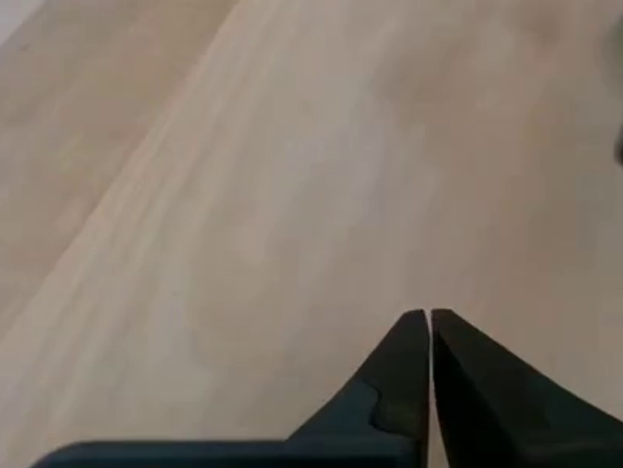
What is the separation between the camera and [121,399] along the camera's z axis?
0.11m

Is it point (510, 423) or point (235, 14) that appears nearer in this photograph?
point (510, 423)

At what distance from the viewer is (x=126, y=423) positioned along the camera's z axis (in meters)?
0.11

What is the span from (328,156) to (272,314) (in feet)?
0.14

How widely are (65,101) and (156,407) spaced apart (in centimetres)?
8.2

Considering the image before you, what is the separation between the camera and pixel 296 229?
12.7 centimetres

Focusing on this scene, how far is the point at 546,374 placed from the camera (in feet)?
0.37

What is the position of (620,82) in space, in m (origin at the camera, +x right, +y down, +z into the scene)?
(0.094, -0.046, 0.144)

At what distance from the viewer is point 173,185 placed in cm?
13.2

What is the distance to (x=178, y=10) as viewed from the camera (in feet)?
0.50

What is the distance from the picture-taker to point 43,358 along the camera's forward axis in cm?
11.7

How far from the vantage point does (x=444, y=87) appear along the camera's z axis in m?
0.14

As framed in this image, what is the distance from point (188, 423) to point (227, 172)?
0.06 metres

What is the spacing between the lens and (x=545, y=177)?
5.22 inches

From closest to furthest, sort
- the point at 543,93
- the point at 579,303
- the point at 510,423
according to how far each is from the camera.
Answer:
the point at 510,423
the point at 579,303
the point at 543,93

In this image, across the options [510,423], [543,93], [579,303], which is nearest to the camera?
[510,423]

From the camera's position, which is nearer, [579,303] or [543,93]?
[579,303]

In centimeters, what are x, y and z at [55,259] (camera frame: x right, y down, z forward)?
(-5.8, 0.6, 12.5)

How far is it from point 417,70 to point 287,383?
9.4cm

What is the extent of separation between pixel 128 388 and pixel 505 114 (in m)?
0.12

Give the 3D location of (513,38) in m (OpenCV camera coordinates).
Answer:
(0.062, -0.060, 0.150)

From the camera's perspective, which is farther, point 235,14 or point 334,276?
point 235,14

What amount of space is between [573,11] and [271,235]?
122mm
